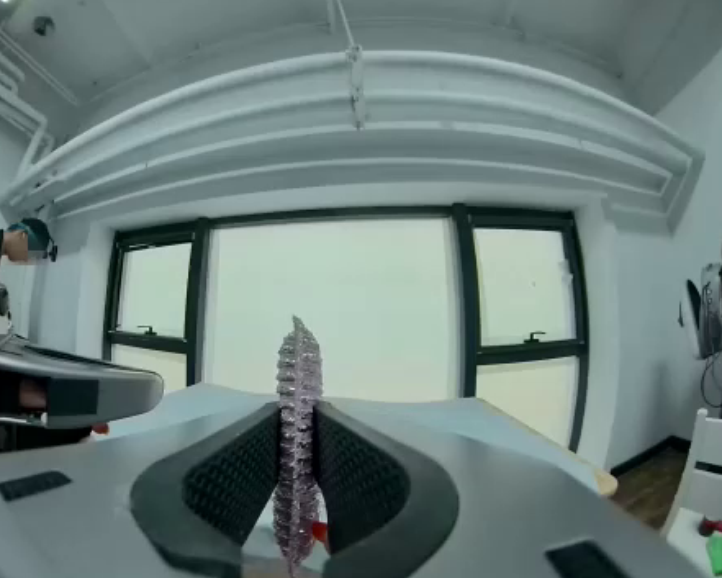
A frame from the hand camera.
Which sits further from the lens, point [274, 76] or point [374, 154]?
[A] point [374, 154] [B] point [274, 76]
[A] point [374, 154]
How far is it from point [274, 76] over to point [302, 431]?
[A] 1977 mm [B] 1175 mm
[B] 1175 mm
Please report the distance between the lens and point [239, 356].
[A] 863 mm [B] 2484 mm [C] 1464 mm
[C] 1464 mm
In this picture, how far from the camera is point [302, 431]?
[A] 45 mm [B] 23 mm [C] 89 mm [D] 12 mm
[C] 89 mm
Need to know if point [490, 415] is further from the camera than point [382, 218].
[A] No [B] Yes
[A] No
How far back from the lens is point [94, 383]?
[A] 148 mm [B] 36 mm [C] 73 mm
[C] 73 mm
